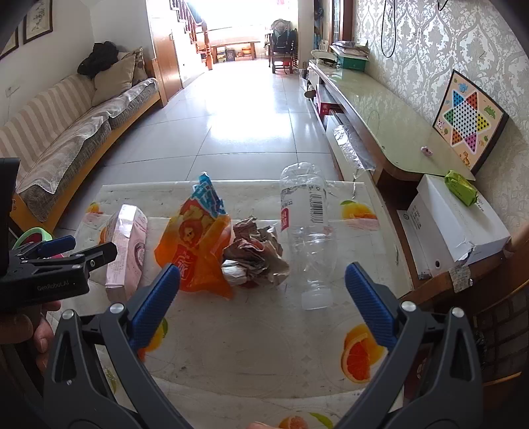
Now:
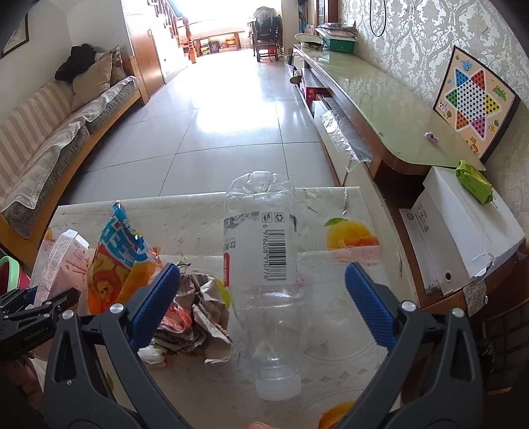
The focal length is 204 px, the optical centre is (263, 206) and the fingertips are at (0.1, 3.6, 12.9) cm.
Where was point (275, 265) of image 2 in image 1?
[317, 214]
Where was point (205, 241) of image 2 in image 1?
[258, 210]
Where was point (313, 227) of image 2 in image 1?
[333, 204]
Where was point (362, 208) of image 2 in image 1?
[366, 197]
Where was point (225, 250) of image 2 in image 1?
[284, 207]
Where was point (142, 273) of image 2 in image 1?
[221, 223]
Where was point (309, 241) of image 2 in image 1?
[330, 213]
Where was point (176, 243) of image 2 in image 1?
[234, 212]
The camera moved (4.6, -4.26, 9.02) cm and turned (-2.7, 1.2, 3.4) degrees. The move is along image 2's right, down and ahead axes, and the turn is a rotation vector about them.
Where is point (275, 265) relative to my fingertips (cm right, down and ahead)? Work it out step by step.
Match in image 1: (317, 214)
Lens distortion: small
Corrected for the turn = (317, 214) rotated by (2.7, -1.2, -3.4) degrees = (313, 201)
Shift in y = 201 - 265 = -64 px
Pixels from centre = 201 - 206 = -5 px
Depth = (focal length * move down - pixels from centre * move ahead) / shift = (204 * (-4.26) - (-5) * 9.02) / (-64) = (-869.04 - (-45.1)) / (-64) = -823.94 / (-64) = 12.9 cm
Right of the camera ~ 0.8 cm
Down from the camera ~ 3.9 cm
Offset = (right, down, depth) - fingertips = (0.8, 3.9, 12.9) - (0.1, 3.6, 12.9) = (0.7, 0.3, 0.0) cm
Between the fingers? yes
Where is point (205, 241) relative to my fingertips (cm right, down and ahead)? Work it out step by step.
Match in image 1: (258, 210)
Lens distortion: small
Corrected for the turn = (258, 210) rotated by (2.7, -1.2, -3.4) degrees = (254, 201)
Shift in x = 254 - 205 = 49 px
Pixels from centre = 254 - 263 = -9 px
Depth = (focal length * move right - pixels from centre * move ahead) / shift = (204 * 4.6 - (-9) * 9.02) / 49 = (938.4 - (-81.18)) / 49 = 1019.58 / 49 = 20.8 cm
Right of the camera ~ -6.1 cm
Down from the camera ~ 3.6 cm
Offset = (right, down, depth) - fingertips = (-6.1, 3.6, 20.8) - (0.1, 3.6, 12.9) = (-6.2, 0.0, 7.9) cm
Between the fingers? no
